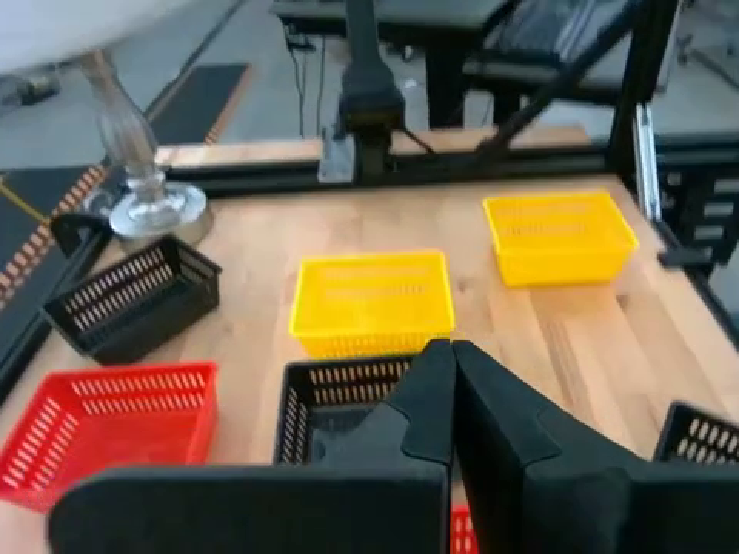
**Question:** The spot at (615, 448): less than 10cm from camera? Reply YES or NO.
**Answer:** YES

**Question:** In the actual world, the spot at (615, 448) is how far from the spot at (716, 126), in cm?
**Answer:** 319.7cm

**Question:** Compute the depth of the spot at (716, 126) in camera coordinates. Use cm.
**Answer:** 254.1cm

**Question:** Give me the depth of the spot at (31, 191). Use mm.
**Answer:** 2566mm

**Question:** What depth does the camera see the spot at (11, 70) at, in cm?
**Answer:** 44.0cm

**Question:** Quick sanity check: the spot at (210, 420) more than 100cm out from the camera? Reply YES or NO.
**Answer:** NO

